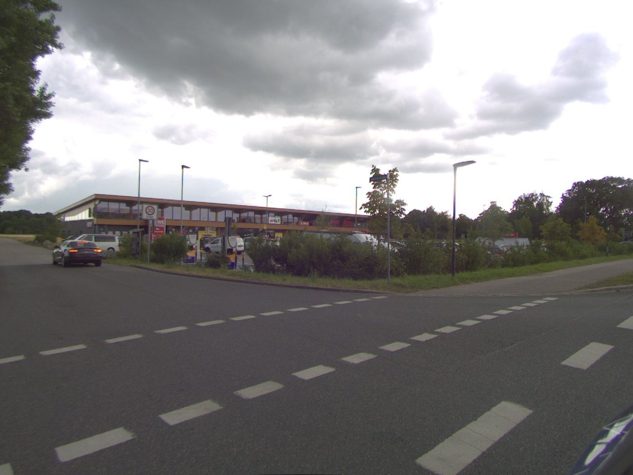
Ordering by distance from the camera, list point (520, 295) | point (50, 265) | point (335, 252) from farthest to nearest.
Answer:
point (50, 265)
point (335, 252)
point (520, 295)

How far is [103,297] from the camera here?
32.9ft

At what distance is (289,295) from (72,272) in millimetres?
11855

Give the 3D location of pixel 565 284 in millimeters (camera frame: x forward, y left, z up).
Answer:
(12803, -7884, -1434)

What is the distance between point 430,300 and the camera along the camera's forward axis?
9.42 metres

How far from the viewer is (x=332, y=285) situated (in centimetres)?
1275

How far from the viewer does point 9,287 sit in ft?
38.1

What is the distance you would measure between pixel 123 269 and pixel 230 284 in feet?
27.6

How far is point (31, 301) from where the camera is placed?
9.34 metres

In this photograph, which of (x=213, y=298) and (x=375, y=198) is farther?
(x=375, y=198)

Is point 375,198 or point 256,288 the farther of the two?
point 375,198

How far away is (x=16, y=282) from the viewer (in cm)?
1305

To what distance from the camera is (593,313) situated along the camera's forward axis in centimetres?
763

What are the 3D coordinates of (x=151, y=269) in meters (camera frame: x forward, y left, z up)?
(18.76, 8.02, -1.51)

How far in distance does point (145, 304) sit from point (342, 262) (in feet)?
33.5

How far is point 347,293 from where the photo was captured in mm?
11396

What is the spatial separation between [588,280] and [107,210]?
69185 mm

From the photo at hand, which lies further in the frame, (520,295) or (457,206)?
(457,206)

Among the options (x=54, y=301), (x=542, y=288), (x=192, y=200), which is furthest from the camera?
(x=192, y=200)

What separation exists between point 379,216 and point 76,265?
16.8 metres

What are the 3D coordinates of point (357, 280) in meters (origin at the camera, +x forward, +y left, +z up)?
(13.37, -1.37, -1.40)

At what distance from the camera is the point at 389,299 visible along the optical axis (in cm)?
981

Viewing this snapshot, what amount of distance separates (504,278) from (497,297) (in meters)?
5.42
